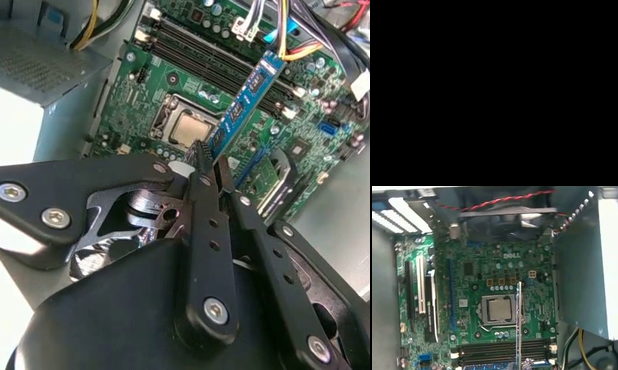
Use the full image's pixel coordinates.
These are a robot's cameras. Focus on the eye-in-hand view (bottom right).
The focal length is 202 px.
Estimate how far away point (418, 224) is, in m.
0.274
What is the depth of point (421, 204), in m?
0.213
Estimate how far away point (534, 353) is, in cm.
31.4
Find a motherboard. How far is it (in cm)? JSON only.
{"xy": [472, 269], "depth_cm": 31.8}
